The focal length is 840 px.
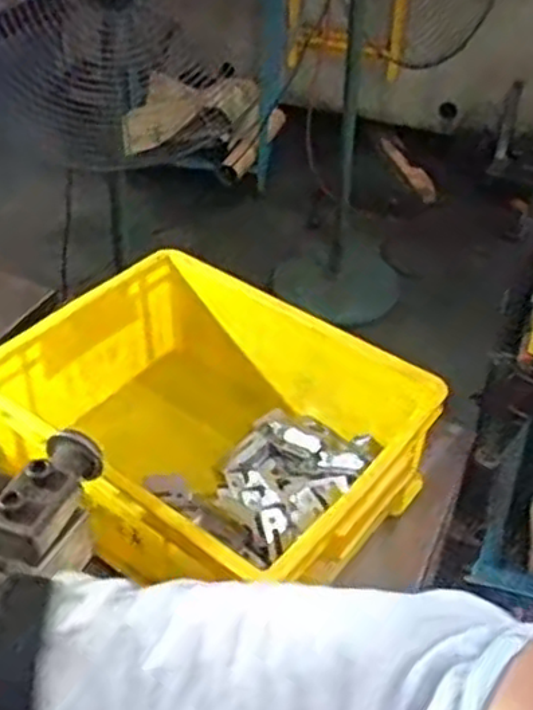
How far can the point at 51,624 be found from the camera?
1.103ft

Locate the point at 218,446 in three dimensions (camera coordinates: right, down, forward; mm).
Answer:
(-49, 92, 863)

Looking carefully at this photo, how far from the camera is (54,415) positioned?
83.7 centimetres

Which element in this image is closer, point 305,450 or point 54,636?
point 54,636

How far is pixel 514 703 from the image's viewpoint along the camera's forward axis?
0.298m

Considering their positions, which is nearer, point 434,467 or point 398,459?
point 398,459

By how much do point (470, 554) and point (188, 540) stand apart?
15.56 inches

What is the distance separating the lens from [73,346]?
82.1 centimetres

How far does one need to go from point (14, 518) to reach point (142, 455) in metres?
0.312

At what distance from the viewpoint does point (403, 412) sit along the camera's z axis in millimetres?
764

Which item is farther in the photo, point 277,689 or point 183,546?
point 183,546

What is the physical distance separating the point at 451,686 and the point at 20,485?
0.346m

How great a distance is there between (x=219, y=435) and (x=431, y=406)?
0.236m

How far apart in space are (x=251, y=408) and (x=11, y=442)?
0.257m

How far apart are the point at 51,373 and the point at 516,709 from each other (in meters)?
0.607

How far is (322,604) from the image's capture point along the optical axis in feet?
1.170

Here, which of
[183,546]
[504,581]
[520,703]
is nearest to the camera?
[520,703]

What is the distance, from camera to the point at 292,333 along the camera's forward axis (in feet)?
2.681

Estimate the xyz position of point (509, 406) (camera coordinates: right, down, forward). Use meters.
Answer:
(0.290, 0.060, 1.013)

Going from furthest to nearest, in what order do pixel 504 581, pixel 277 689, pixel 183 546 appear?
pixel 504 581, pixel 183 546, pixel 277 689

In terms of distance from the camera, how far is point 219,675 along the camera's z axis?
0.328 meters

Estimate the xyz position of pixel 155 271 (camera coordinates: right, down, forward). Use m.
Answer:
(-0.117, -0.088, 0.880)

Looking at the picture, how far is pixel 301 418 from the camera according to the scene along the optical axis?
86.9 cm
